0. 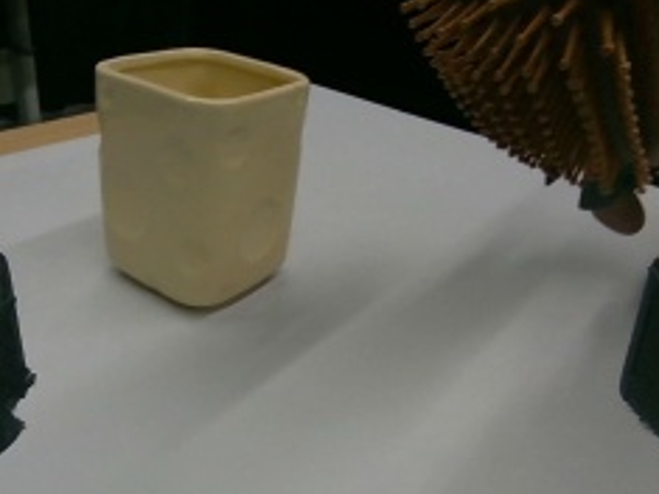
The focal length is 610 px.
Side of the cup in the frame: left.
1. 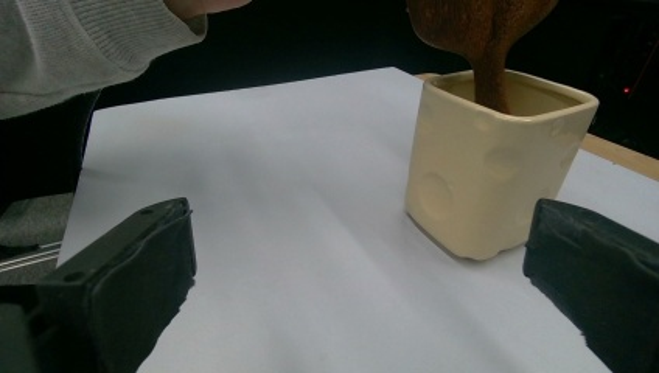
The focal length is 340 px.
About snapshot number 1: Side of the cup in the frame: right.
